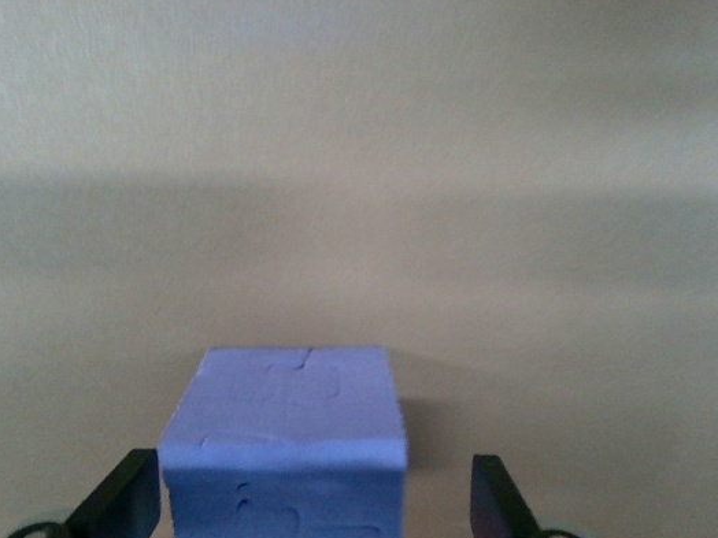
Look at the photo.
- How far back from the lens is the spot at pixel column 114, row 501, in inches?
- About 4.7 inches
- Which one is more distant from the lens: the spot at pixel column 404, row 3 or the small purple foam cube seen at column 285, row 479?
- The spot at pixel column 404, row 3
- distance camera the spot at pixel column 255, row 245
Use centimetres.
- About 17.8 centimetres
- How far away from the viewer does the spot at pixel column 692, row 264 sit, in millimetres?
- About 183 millimetres
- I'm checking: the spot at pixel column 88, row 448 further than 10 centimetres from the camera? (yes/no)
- Yes
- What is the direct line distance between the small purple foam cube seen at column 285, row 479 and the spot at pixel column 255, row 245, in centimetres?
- About 8.0 centimetres
